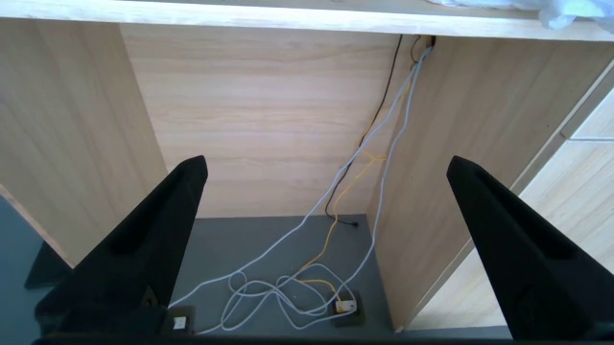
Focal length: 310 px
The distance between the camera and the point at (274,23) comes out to 299mm.
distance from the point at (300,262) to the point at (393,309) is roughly 355mm
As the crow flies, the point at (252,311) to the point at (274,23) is 988mm.
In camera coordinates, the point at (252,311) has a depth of 1087mm.
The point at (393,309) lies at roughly 1076mm from the camera.
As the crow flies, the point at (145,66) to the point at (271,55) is 325mm.
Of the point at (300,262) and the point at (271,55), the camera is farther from the point at (300,262).
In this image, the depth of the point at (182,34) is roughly 777mm.
